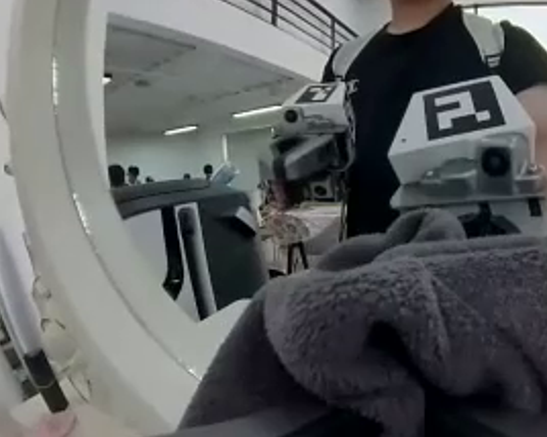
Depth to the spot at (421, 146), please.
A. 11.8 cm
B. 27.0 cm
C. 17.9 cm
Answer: C
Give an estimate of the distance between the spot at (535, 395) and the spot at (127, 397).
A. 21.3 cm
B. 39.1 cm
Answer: A
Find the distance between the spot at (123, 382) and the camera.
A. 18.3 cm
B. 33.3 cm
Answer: A
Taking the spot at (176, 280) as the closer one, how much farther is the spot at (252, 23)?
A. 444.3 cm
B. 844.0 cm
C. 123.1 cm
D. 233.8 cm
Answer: D
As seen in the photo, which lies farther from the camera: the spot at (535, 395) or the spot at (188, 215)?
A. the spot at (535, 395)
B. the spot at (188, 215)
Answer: B
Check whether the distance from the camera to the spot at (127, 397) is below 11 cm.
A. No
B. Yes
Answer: A
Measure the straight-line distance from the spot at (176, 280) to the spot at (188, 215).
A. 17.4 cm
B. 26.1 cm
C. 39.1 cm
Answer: A
